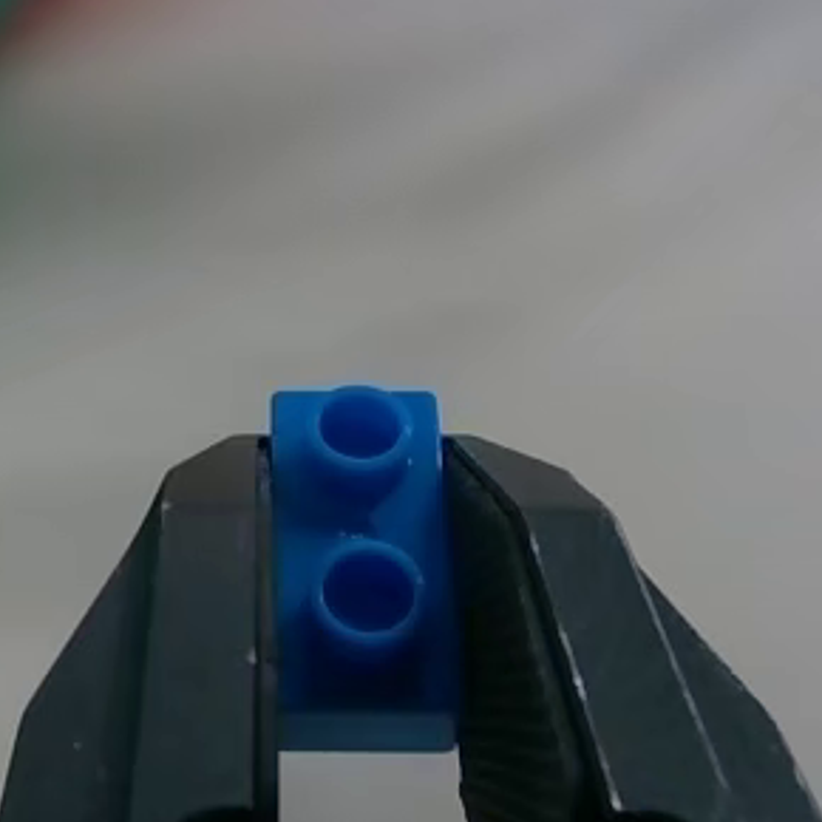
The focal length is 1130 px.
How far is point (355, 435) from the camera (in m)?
0.096
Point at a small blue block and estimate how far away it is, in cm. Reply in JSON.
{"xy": [369, 636], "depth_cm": 8.1}
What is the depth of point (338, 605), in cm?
8.3
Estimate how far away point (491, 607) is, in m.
0.076
